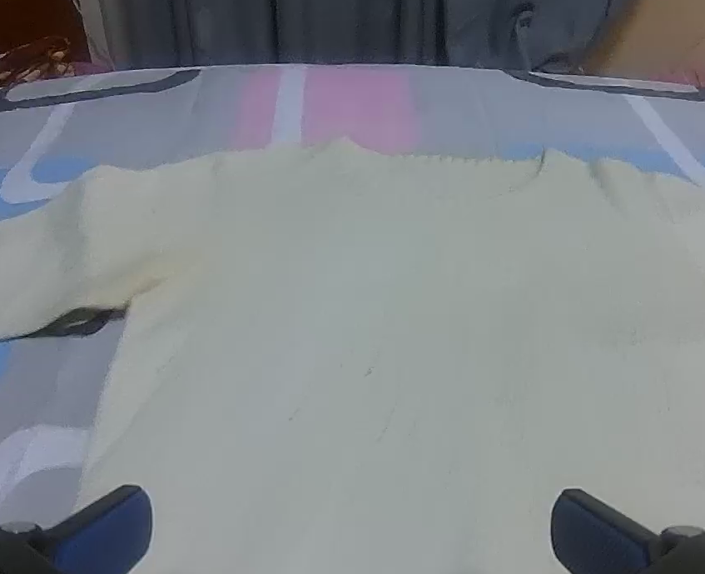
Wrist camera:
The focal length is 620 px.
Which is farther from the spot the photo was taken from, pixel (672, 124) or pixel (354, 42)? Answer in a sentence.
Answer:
I think pixel (354, 42).
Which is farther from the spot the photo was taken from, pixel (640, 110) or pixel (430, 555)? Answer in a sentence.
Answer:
I think pixel (640, 110).
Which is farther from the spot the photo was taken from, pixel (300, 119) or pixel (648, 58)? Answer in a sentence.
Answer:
I think pixel (648, 58).
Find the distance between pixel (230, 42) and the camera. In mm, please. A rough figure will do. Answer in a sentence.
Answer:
That's 1331mm.
